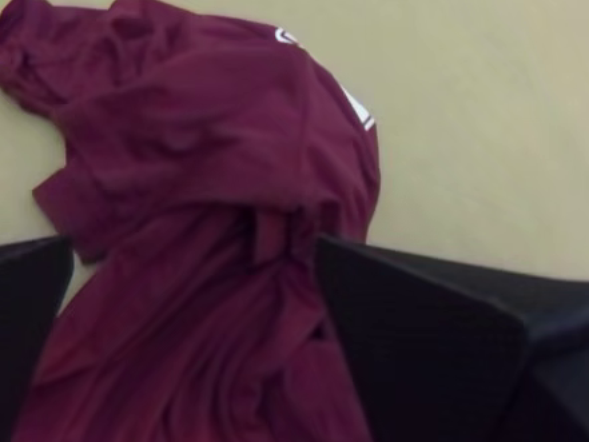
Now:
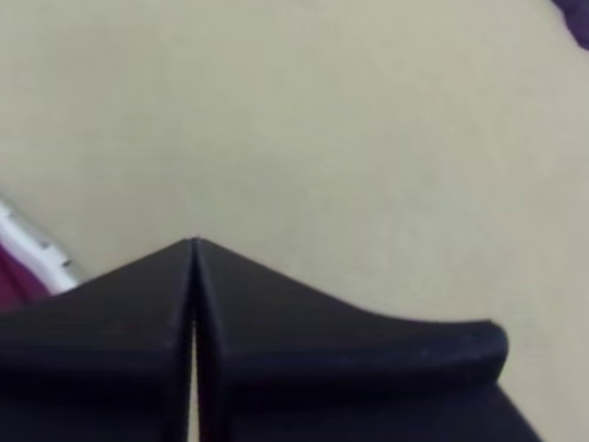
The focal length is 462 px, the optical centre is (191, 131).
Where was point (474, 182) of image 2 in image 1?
[551, 80]
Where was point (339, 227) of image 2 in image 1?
[475, 87]
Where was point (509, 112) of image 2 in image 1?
[573, 44]
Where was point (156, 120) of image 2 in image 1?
[363, 7]
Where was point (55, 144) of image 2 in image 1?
[304, 13]
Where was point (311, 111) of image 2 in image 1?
[451, 17]
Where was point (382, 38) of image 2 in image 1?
out of view
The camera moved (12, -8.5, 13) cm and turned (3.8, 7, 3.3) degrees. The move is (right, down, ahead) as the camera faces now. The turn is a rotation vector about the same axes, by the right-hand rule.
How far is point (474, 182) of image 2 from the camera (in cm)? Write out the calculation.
Match in image 1: (551, 80)
Lens distortion: too large to triangulate
Depth by eye ~ 29.5 cm
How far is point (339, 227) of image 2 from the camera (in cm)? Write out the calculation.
Match in image 1: (475, 87)
Lens distortion: too large to triangulate
Depth by eye ~ 25.9 cm
